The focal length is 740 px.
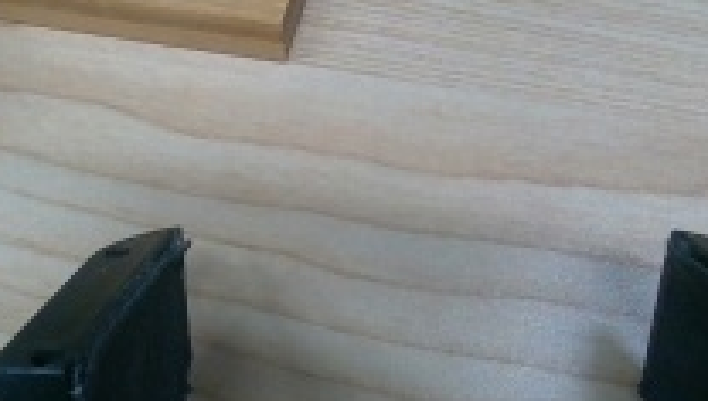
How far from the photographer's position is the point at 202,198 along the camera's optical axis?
123 mm

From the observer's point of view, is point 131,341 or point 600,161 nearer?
point 131,341

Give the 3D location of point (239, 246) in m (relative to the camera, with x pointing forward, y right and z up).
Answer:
(0.118, -0.018, -0.007)

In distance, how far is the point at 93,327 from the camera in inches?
2.58

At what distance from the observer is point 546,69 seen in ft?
0.457

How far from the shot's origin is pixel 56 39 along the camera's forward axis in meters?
0.142

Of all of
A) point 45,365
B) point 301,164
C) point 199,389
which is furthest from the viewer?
point 301,164

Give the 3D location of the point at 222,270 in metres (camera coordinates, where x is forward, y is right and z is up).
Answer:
(0.116, -0.021, -0.011)

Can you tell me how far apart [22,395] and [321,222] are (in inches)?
2.60

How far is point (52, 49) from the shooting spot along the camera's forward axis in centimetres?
14.1

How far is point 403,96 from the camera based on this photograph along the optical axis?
0.135m

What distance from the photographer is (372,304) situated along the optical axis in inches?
4.45

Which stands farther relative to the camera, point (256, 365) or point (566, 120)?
point (566, 120)

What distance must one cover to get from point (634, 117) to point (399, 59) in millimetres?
43

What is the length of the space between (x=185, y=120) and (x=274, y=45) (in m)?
0.021

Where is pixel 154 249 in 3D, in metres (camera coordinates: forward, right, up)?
(0.083, -0.022, -0.006)

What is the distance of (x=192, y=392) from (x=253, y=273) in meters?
0.021

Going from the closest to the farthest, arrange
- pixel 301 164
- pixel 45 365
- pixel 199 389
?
1. pixel 45 365
2. pixel 199 389
3. pixel 301 164

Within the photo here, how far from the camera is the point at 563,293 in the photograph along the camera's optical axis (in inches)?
4.50

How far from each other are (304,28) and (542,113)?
0.048 m

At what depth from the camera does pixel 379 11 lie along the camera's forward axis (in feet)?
0.482

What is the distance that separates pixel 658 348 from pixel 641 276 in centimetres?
3.0

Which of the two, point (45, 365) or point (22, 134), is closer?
point (45, 365)
